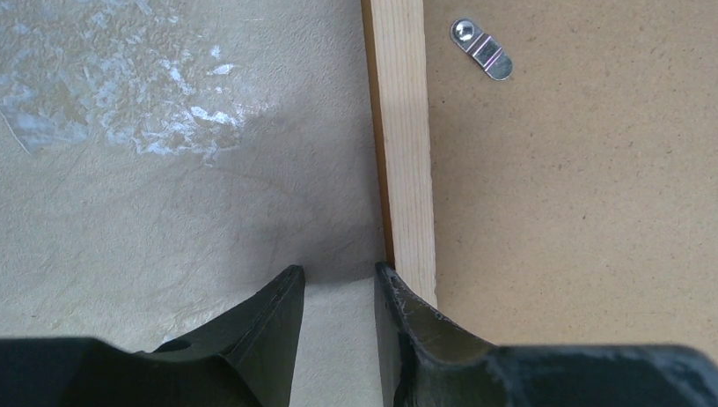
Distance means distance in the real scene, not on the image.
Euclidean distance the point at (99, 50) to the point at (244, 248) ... 8.0 cm.
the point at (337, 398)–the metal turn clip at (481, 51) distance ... 15.8 cm.
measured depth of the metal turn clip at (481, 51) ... 13.0 cm.
